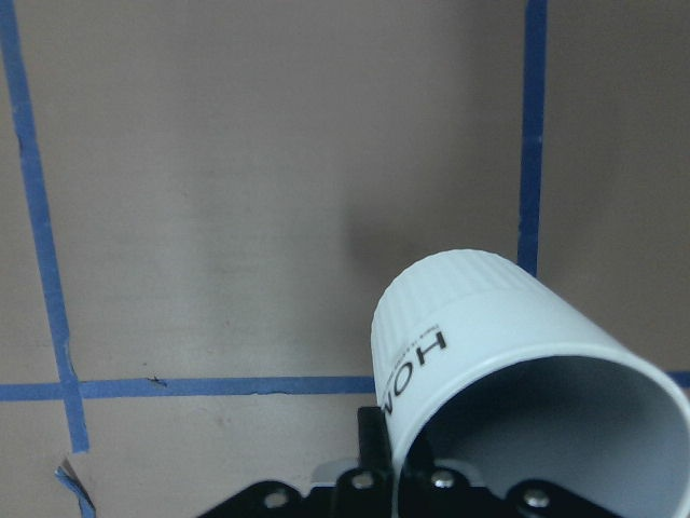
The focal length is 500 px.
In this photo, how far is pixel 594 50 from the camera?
227 millimetres

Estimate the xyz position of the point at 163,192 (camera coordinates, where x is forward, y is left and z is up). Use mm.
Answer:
(246, 91, 34)

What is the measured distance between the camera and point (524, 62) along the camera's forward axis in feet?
0.749

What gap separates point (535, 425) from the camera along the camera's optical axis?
0.696ft

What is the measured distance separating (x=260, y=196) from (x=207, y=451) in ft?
0.476

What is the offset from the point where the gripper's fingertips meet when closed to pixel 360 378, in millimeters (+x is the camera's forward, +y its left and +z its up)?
(105, 6, -5)

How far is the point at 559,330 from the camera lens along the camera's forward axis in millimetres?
142

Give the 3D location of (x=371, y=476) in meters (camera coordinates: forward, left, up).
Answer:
(0.114, -0.005, -0.049)

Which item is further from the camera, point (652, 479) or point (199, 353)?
point (199, 353)

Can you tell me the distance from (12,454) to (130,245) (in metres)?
0.145

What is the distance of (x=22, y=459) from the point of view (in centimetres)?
28.1

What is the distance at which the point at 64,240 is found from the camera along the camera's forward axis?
252 millimetres

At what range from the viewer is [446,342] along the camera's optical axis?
14.5 centimetres

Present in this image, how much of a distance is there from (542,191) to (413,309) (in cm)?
10.8

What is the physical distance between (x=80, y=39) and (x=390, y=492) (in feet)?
0.773

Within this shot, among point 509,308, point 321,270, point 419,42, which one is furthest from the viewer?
point 321,270

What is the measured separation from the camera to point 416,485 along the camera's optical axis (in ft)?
0.372

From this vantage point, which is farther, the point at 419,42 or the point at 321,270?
the point at 321,270

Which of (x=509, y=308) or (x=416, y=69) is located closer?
(x=509, y=308)

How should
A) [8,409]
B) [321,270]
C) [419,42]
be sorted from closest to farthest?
[419,42], [321,270], [8,409]

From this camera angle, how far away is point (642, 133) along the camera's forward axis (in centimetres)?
23.5

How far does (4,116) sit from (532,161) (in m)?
0.253

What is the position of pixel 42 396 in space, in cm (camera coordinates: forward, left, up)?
(27.2, 16.6, -7.4)

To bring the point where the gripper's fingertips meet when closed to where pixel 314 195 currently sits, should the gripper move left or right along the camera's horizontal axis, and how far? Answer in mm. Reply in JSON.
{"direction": "left", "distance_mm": 29}

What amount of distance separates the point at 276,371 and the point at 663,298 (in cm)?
20.2

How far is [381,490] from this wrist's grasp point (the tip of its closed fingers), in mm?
51

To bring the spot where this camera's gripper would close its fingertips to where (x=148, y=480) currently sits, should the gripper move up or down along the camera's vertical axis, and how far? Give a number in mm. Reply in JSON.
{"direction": "down", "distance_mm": 67}
